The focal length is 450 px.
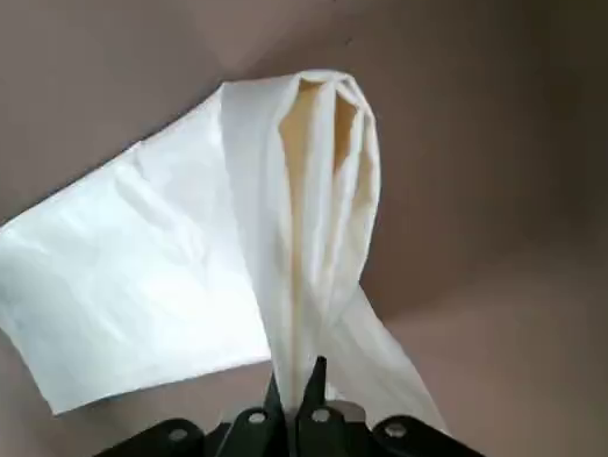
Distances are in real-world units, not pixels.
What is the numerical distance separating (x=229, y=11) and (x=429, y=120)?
0.17 metres

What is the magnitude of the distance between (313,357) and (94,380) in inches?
20.15

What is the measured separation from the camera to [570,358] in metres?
0.36

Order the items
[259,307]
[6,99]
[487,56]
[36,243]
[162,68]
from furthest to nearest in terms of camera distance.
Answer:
[36,243] > [6,99] > [162,68] > [487,56] > [259,307]

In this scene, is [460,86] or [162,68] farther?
[162,68]

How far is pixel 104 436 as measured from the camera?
621 mm

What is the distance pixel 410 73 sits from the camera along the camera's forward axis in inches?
12.09

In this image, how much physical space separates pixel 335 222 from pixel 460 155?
20.0cm

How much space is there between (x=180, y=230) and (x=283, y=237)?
0.991 ft

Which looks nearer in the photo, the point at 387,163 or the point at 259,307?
the point at 259,307

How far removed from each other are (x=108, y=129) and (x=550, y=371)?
43.9 centimetres

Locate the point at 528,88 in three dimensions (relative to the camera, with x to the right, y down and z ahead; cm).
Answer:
(14.9, -9.3, 28.7)

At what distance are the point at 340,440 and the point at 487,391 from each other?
35.3 cm

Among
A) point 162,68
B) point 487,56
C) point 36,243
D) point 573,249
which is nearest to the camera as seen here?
point 487,56

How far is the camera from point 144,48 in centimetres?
36.3

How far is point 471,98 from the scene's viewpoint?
0.30 metres

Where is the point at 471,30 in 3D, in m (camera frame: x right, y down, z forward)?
(0.109, -0.129, 0.284)

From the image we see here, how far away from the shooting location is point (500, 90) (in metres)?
0.29

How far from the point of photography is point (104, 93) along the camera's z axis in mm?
394

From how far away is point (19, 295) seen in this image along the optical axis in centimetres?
53.7

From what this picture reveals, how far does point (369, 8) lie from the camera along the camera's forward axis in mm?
298

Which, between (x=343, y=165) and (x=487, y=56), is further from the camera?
(x=487, y=56)

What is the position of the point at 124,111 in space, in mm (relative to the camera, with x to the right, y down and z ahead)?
(-155, -102, 395)
